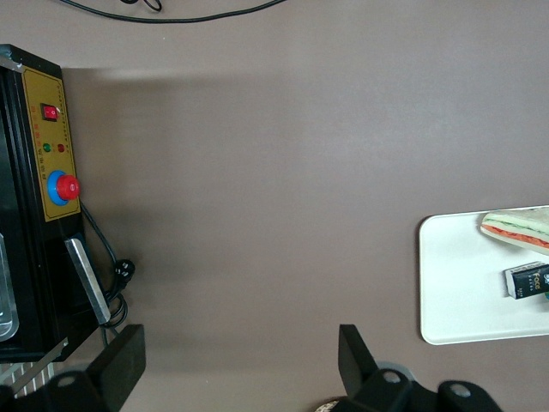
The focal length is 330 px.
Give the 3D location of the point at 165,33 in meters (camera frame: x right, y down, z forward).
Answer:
(-0.184, -0.292, 0.545)

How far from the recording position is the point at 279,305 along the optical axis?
626mm

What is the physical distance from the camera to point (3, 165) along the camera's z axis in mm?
387

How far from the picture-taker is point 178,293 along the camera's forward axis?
612mm

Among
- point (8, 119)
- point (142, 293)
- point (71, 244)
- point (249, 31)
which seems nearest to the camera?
point (8, 119)

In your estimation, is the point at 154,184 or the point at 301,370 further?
the point at 301,370

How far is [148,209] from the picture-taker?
584 mm

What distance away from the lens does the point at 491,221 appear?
0.586 m

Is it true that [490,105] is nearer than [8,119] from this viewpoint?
No

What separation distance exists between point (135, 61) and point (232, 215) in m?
0.303

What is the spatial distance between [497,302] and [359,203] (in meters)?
0.337

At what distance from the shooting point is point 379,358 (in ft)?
2.147

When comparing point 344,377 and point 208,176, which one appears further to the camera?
point 208,176

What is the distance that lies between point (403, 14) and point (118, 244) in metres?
0.632

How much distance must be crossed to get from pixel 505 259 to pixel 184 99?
2.154 ft

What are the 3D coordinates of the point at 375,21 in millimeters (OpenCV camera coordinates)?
(166, -317, 556)

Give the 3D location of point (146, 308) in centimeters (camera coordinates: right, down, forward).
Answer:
(-24.3, 18.2, 61.6)

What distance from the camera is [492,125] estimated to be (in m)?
0.592

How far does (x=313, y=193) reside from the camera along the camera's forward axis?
595mm

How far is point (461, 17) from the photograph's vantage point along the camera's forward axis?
56.2 cm

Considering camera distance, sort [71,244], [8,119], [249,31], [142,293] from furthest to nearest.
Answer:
[142,293]
[249,31]
[71,244]
[8,119]

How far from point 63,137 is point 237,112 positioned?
10.92 inches

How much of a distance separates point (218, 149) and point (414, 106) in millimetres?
352
